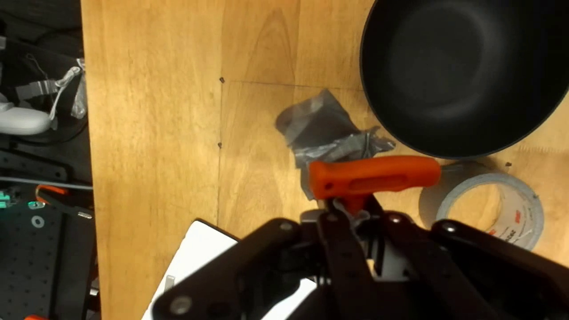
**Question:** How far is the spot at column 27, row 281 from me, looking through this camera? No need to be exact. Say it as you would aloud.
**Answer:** twenty inches

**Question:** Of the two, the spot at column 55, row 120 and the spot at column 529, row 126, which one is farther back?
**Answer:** the spot at column 55, row 120

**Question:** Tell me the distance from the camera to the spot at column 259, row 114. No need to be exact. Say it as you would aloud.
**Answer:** thirteen inches

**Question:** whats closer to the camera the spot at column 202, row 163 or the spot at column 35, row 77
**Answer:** the spot at column 202, row 163

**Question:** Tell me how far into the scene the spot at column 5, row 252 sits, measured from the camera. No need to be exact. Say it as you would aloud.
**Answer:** nineteen inches

